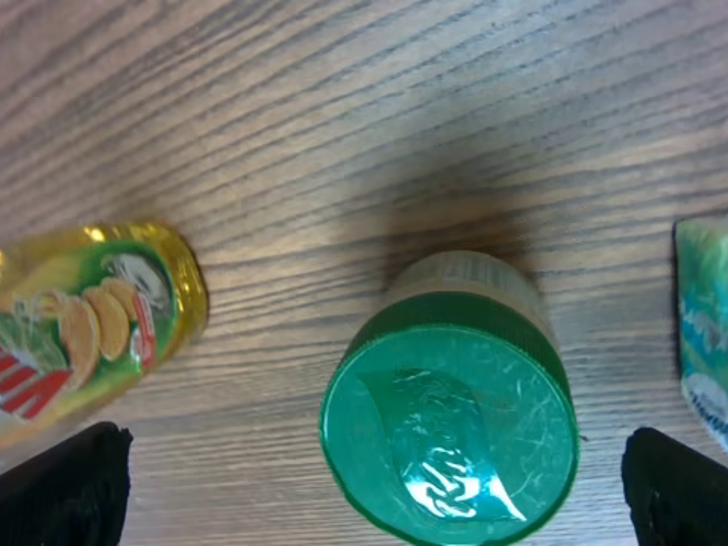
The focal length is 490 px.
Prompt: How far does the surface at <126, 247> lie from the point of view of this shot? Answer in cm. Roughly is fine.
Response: 19 cm

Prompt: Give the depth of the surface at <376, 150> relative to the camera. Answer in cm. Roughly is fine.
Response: 19 cm

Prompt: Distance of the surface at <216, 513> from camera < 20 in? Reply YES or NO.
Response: YES

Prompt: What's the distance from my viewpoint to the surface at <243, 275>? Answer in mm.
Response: 219 mm

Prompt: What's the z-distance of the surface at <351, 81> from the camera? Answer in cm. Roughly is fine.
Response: 19 cm

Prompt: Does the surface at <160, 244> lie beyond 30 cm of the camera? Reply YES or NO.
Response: NO

